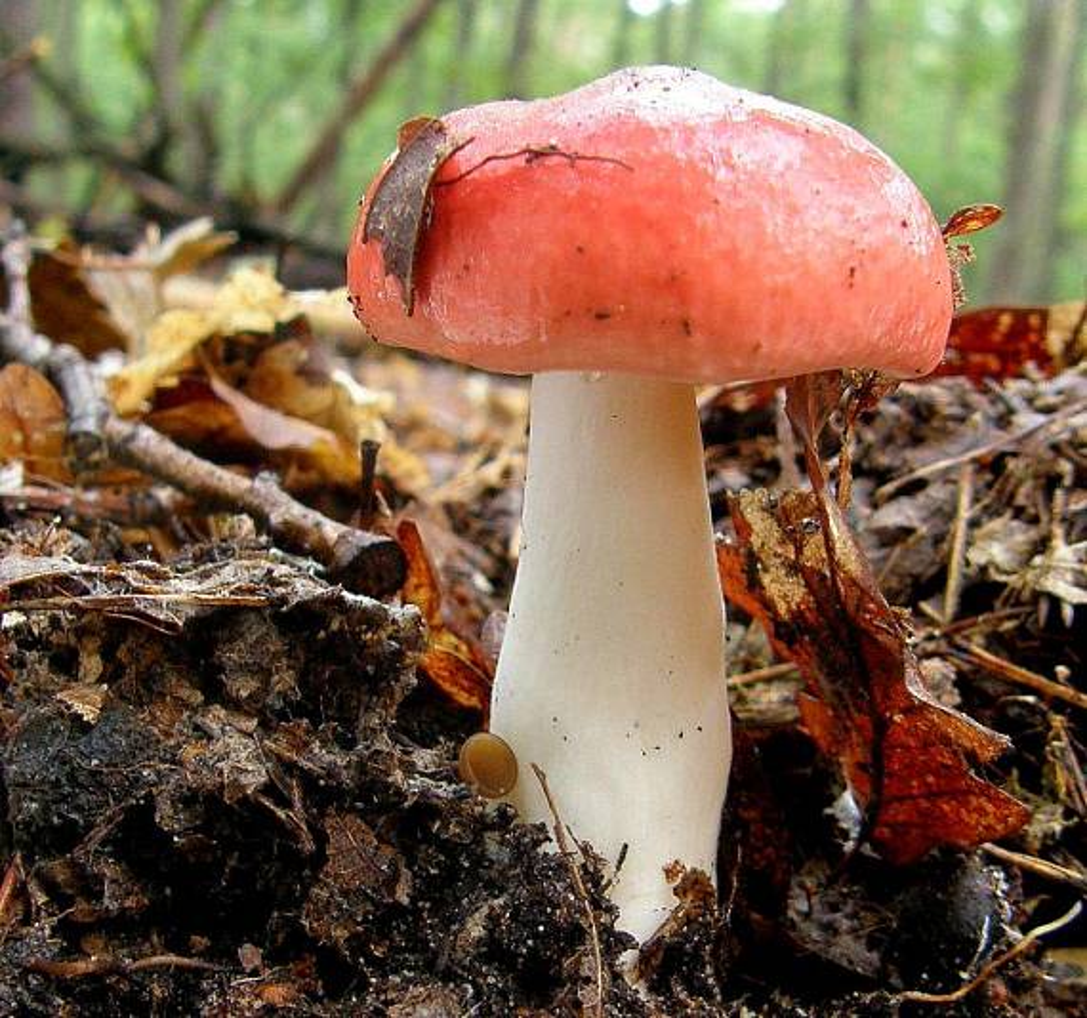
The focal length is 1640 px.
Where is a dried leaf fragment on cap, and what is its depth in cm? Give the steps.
Pixel: (409, 199)
Edges: (405, 311), (426, 117)
Apparent size = sqrt((426 - 405)^2 + (311 - 117)^2) = 195 px
Physical size: about 1.8 cm
Depth = focal length * physical size / apparent size = 1640 * 1.8 / 195 = 15.1 cm
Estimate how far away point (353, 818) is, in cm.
15.7
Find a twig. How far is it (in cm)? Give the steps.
Pixel: (262, 506)
Edges: (105, 426), (403, 578)
Apparent size = sqrt((403 - 105)^2 + (578 - 426)^2) = 335 px
Physical size: about 4.1 cm
Depth = focal length * physical size / apparent size = 1640 * 4.1 / 335 = 20.1 cm
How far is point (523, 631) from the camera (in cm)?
16.8
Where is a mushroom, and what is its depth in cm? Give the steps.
Pixel: (616, 365)
Edges: (624, 921), (677, 75)
Apparent size = sqrt((677 - 624)^2 + (921 - 75)^2) = 848 px
Physical size: about 7.4 cm
Depth = focal length * physical size / apparent size = 1640 * 7.4 / 848 = 14.3 cm
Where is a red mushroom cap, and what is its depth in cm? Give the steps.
Pixel: (668, 239)
Edges: (359, 233), (943, 250)
Apparent size = sqrt((943 - 359)^2 + (250 - 233)^2) = 584 px
Physical size: about 5.0 cm
Depth = focal length * physical size / apparent size = 1640 * 5.0 / 584 = 14.0 cm
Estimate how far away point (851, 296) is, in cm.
13.9
